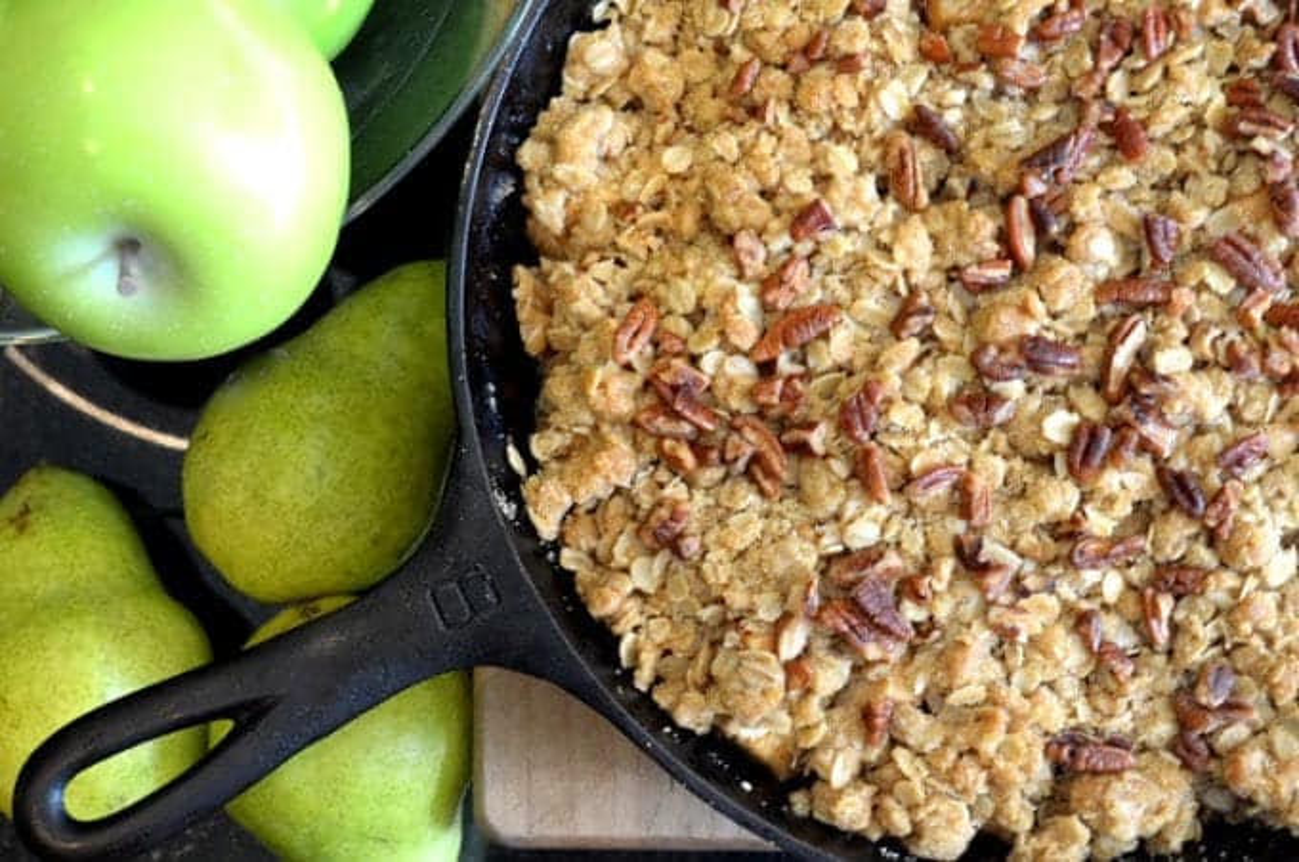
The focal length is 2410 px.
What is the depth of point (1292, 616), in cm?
56.4
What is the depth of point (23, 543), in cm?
66.2
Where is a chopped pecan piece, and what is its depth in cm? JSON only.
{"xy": [1089, 754], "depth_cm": 56.9}
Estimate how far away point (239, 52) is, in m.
0.550
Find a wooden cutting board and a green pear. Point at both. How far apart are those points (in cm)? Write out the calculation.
Wooden cutting board: pixel (577, 780), depth ≈ 64.6 cm
Green pear: pixel (327, 446), depth ≈ 64.4 cm
Gap across the image ≈ 11.2 cm
Depth gap = 64.6 − 64.4 = 0.2 cm
Straight-line distance = √(gap across the image² + depth gap²) = √(11.2² + 0.2²) = 11.2 cm
